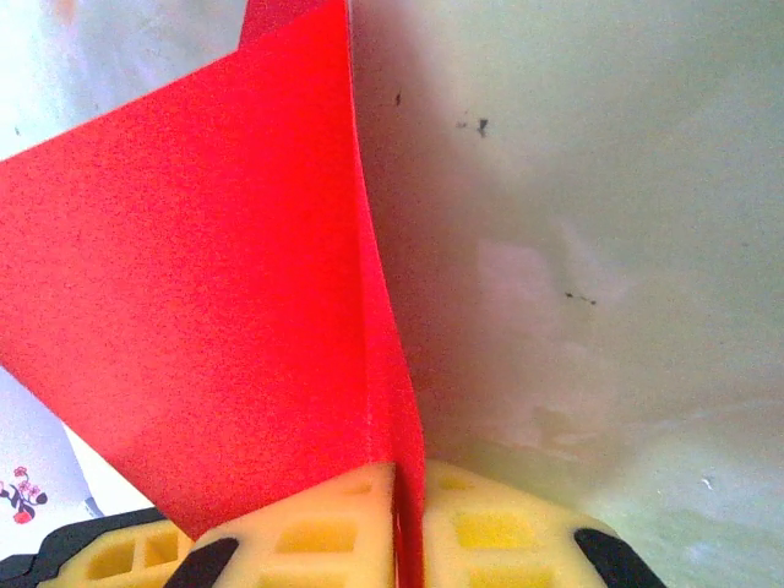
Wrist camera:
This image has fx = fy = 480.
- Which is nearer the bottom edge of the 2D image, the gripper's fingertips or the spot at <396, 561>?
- the spot at <396, 561>
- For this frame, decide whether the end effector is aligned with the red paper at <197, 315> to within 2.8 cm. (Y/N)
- N
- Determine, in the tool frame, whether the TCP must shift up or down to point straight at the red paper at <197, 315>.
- up
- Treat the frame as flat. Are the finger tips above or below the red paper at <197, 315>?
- below
